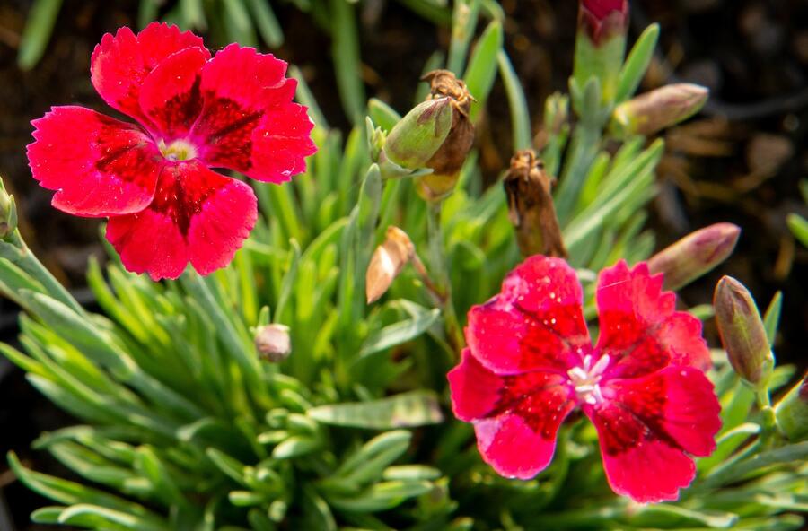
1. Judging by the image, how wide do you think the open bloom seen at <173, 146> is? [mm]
About 33 millimetres across.
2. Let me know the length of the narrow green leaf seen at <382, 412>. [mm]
It's about 21 millimetres long.
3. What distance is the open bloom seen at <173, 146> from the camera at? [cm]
That's 18.8 centimetres.
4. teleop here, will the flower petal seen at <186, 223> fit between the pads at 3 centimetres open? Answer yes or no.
Yes
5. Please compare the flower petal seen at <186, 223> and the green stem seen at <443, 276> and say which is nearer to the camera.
The flower petal, it seems.
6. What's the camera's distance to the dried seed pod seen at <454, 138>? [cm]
Somewhere near 19.1 centimetres.
